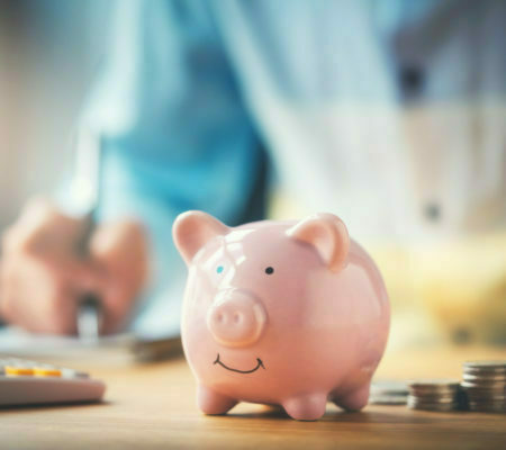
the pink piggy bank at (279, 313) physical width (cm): 10.0
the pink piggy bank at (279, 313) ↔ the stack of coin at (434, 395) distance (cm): 9.5
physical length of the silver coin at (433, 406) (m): 0.023
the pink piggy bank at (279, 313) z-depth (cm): 46.5
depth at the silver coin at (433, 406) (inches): 20.0
